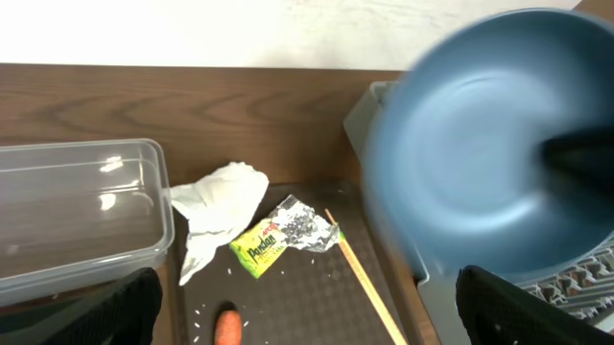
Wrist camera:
<question>Would the hand remain short of the carrot located at column 228, row 327 following a 0.08 m forward move along its axis? (yes/no)</question>
<answer>yes</answer>
<question>What lateral correction lines the TCP up with the carrot located at column 228, row 327? Use meters.</question>
<answer>Probably 0.089 m left.</answer>
